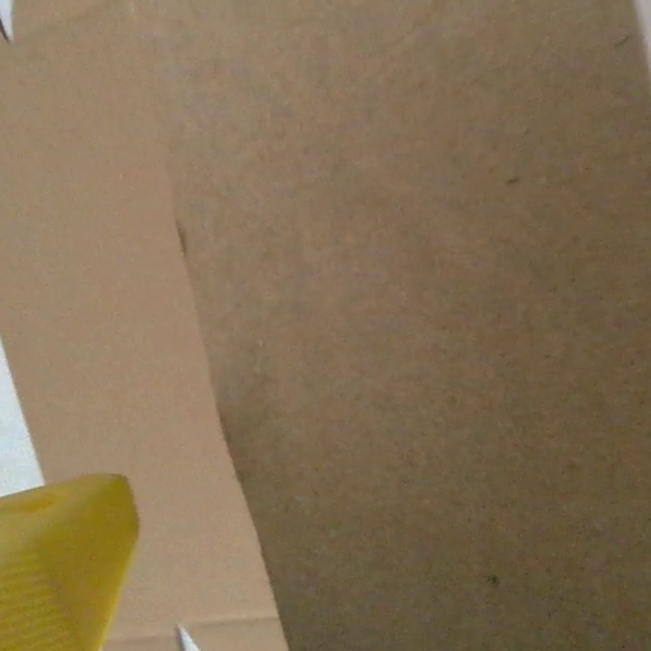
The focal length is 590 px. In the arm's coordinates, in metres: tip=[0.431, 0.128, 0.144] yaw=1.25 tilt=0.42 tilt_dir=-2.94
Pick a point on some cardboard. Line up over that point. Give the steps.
Cardboard: pixel (51, 140)
Where the gripper would land: (492, 348)
Offset right in the picture ≈ -0.190 m
Offset up in the picture ≈ 0.081 m
Picture right, in the arm's axes = (cos(yaw), sin(yaw)) = (cos(1.25), sin(1.25)) = (0.315, 0.949)
Picture up, in the arm's axes = (-sin(yaw), cos(yaw)) = (-0.949, 0.315)
Move = offset right * picture right + offset up * picture up = -0.190 * (0.315, 0.949) + 0.081 * (-0.949, 0.315) = (-0.137, -0.155) m
Target = tip + move = (0.431, 0.128) + (-0.137, -0.155) = (0.294, -0.027) m
Distance to move = sqrt((-0.137)^2 + (-0.155)^2) = 0.207 m
Already lined up (within 0.02 m)? 0.207 >= 0.02, so no
